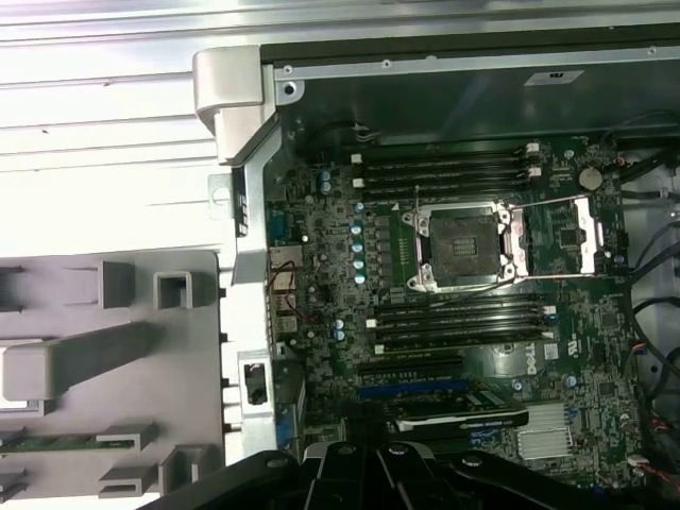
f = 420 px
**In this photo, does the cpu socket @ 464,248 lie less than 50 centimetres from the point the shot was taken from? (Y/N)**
Y

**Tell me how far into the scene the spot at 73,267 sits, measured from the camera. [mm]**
335 millimetres

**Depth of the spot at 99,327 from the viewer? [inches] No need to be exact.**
14 inches

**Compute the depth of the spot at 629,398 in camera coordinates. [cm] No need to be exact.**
36 centimetres

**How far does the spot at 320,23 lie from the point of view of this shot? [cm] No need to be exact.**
38 centimetres

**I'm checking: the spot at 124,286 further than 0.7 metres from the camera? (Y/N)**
N

